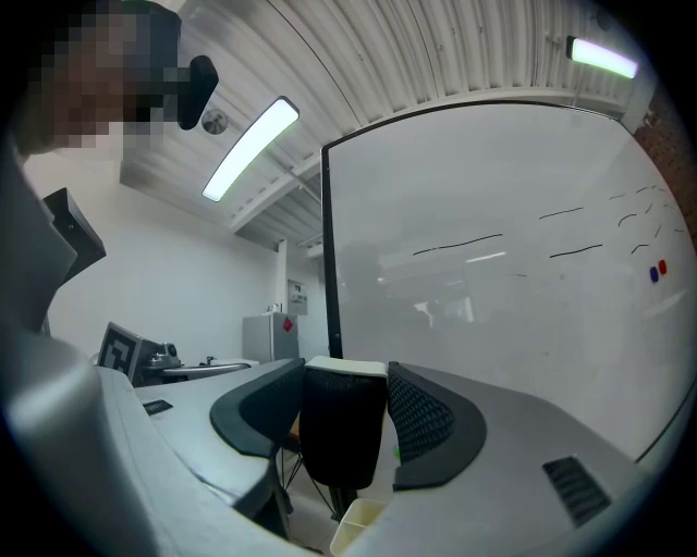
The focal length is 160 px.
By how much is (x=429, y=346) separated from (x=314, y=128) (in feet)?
6.424

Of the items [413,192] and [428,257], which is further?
[413,192]

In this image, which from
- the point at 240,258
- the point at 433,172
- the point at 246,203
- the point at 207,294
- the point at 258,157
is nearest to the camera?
the point at 433,172

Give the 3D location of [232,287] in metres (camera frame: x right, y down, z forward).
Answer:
(-1.736, 0.164, 2.177)

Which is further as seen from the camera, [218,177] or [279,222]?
[279,222]

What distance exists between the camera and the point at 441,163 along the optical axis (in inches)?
9.13

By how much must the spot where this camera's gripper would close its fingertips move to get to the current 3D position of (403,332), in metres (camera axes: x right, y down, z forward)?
(0.076, 0.017, 0.088)

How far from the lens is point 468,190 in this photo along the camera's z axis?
0.203 m

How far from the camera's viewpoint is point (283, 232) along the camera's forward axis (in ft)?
9.560

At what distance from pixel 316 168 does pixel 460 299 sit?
1.838 metres

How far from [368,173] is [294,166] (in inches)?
74.14

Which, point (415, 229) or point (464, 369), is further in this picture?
point (415, 229)

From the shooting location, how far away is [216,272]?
6.595 feet

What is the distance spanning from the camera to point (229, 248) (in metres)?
2.261

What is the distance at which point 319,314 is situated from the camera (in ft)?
11.318

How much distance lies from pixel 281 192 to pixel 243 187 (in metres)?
0.621

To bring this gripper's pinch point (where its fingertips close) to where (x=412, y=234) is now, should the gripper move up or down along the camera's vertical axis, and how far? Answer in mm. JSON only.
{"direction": "up", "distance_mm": 114}

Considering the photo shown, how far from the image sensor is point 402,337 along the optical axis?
0.194 meters

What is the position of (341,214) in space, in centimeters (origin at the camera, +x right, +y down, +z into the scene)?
(-1.2, -11.1, 28.3)

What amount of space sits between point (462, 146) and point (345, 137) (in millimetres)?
287

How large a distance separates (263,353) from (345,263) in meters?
2.151

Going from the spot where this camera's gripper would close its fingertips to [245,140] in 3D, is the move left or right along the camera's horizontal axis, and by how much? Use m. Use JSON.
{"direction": "left", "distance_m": 0.767}

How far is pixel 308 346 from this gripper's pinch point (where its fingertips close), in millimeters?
3177

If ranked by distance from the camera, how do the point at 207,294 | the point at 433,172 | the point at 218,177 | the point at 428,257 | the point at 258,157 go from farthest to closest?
the point at 207,294 > the point at 258,157 > the point at 218,177 > the point at 433,172 > the point at 428,257

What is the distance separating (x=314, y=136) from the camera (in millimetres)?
1373

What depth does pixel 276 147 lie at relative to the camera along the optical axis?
4.612 feet

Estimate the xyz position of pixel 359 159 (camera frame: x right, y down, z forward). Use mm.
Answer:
(25, -252, 309)
